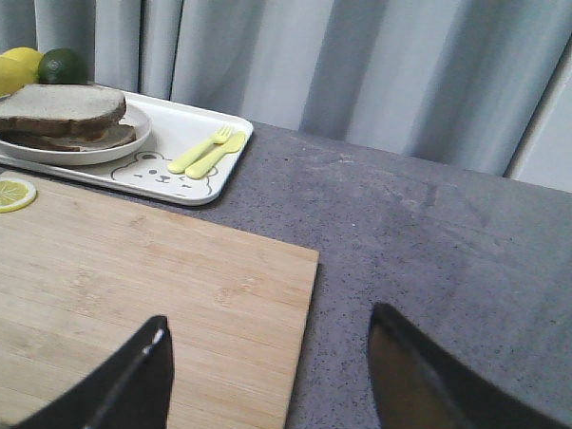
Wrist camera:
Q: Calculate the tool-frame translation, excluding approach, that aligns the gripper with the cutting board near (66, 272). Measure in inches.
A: left 6.2; down 3.8
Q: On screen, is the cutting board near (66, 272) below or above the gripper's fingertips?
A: above
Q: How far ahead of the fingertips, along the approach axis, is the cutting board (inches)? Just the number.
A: 8.9
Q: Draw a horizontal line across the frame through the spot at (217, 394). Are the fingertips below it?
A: no
